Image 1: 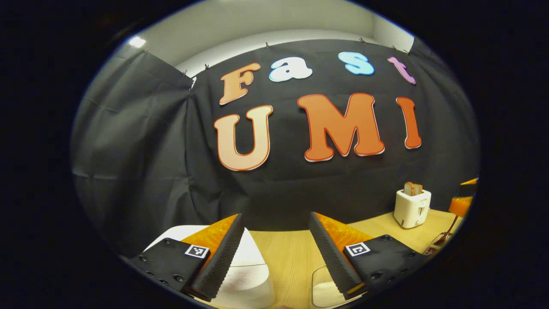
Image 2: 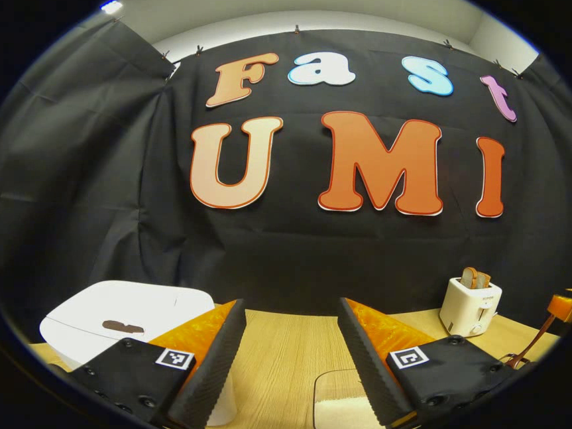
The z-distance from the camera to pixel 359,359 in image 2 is 9 centimeters.
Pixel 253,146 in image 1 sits 59 centimeters from the camera.
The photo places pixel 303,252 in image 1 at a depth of 43 centimeters.
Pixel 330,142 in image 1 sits 50 centimeters from the camera.
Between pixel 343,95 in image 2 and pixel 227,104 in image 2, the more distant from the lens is pixel 227,104 in image 2.
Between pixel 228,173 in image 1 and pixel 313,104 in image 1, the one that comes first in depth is pixel 313,104 in image 1.
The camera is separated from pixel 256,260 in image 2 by 67 centimeters.
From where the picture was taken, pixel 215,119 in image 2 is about 69 centimeters away.
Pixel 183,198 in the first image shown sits 61 centimeters from the camera.
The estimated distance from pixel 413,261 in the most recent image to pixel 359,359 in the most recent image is 57 centimeters.
